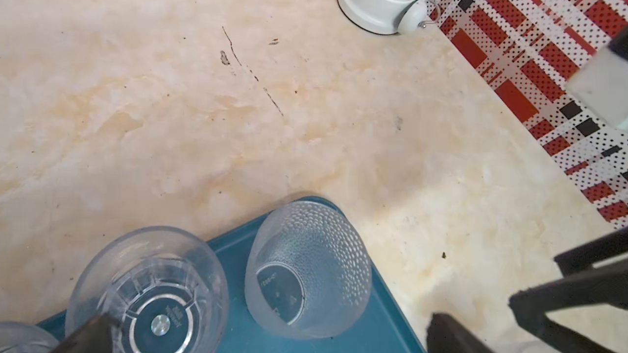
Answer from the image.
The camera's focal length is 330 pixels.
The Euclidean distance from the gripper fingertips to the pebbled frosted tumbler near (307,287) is 208 mm.
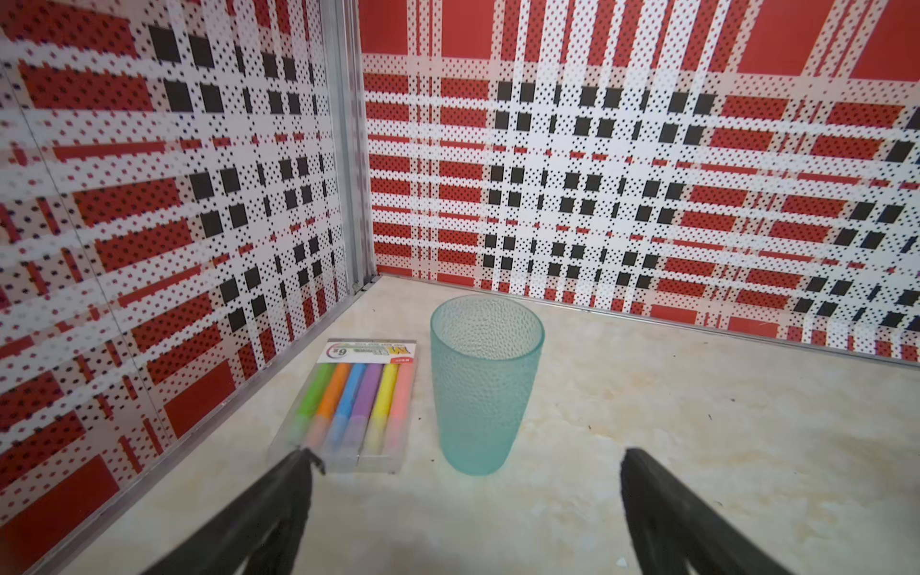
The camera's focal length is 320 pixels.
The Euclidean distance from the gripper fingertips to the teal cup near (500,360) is 98 mm.
